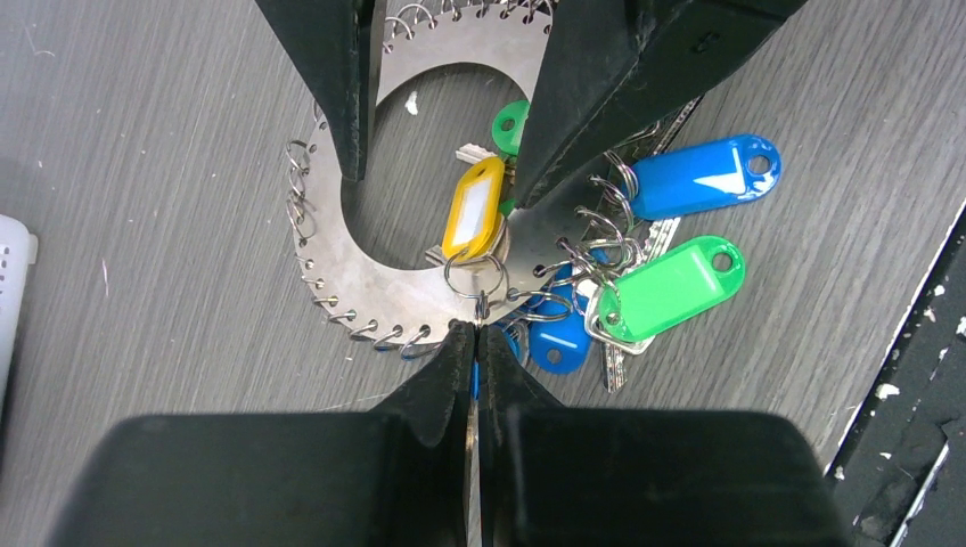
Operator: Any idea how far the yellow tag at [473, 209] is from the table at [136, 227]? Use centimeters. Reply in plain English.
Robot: The distance is about 24.7 cm.
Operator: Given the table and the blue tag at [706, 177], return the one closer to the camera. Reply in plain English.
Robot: The nearer one is the blue tag.
